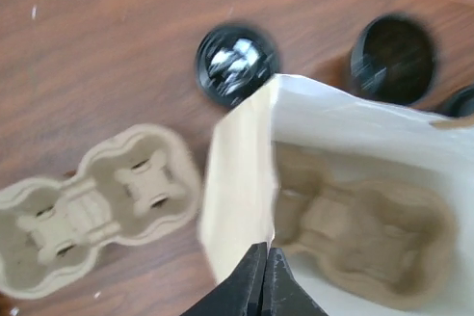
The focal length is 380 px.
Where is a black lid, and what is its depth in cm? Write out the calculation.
Position in the image: (238, 60)
Edges: (201, 88), (265, 34)
Apparent span = sqrt((265 - 201)^2 + (88 - 34)^2) = 84 px
True span ≈ 8.8 cm
Depth = focal length * true span / apparent span = 380 * 8.8 / 84 = 39.8 cm
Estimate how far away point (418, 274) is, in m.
0.327
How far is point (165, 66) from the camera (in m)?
0.413
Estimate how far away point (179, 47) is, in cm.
41.4
